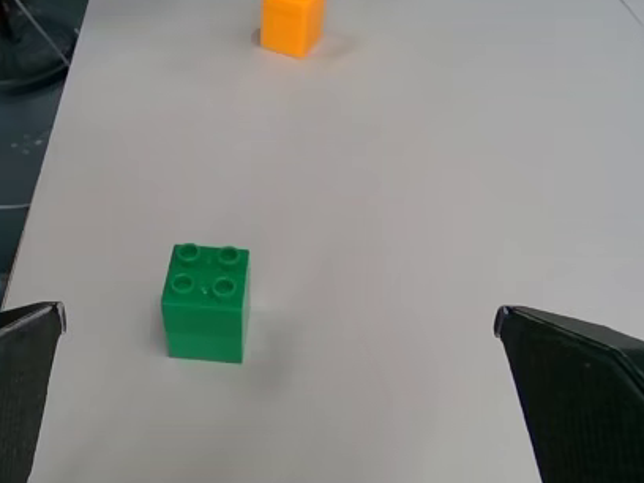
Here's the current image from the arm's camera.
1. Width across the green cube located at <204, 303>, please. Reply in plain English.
Width-wise, the green cube located at <204, 303> comes in at 3.2cm.
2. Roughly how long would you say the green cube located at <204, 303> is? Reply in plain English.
The estimate for the length of the green cube located at <204, 303> is 4.5cm.
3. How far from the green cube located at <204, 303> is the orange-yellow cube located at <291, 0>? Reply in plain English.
In the real scene, the orange-yellow cube located at <291, 0> and the green cube located at <204, 303> are separated by 24.0cm, point to point.
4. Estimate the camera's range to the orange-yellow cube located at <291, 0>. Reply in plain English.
The z-distance from the camera to the orange-yellow cube located at <291, 0> is 37.9cm.
